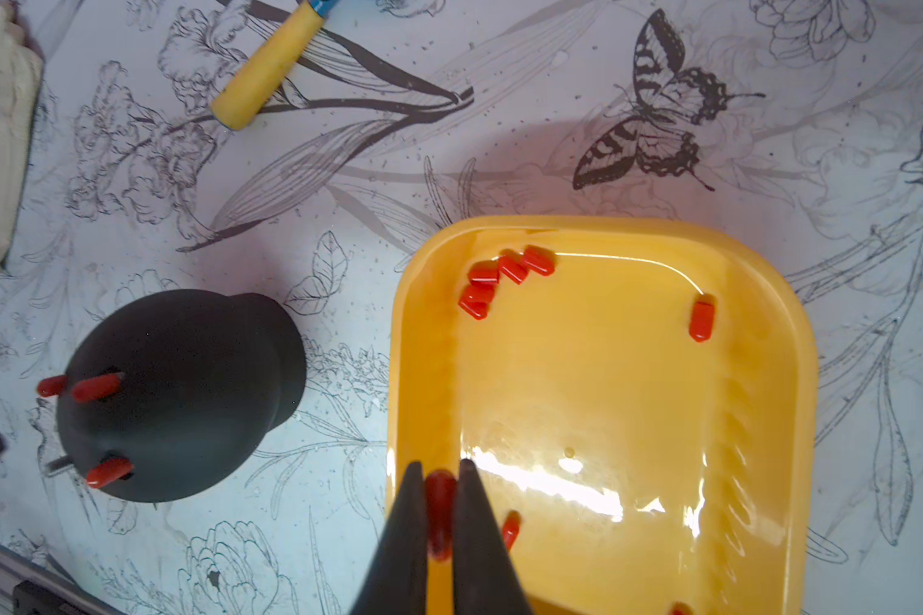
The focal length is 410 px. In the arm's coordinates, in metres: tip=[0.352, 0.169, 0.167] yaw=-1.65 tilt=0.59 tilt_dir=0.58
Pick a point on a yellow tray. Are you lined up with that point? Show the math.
Yellow tray: at (581, 374)
Spot straight below the gripper: (543, 344)
Error right in the image ≈ 0.020 m
Error up in the image ≈ -0.014 m
Image right, in the arm's axes = (cos(yaw), sin(yaw)) = (cos(-1.65), sin(-1.65)) = (-0.079, -0.997)
Image up, in the arm's axes = (-sin(yaw), cos(yaw)) = (0.997, -0.079)
Move = error right × image right + error up × image up = 0.020 × (-0.079, -0.997) + (-0.014) × (0.997, -0.079) = (-0.016, -0.019) m
Target = tip + move = (0.352, 0.169) + (-0.016, -0.019) = (0.336, 0.150) m
Distance to move = √((-0.016)² + (-0.019)²) = 0.025 m
Lined up (within 0.02 m)? 0.025 ≥ 0.02, so no
